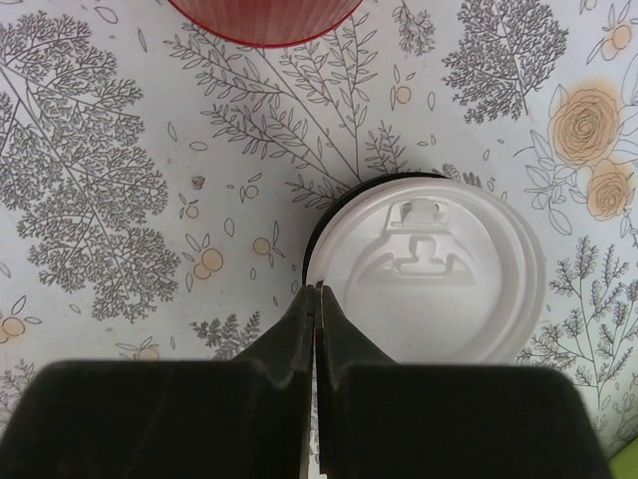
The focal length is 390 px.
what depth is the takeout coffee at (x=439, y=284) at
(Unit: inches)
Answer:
6.8
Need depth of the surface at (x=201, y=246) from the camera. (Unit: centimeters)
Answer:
18.4
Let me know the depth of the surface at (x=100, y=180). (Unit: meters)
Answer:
0.169
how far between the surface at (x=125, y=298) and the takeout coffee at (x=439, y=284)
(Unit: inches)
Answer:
5.7
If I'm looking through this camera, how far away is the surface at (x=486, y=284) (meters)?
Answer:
0.176
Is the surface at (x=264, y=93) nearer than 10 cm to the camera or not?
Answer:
No
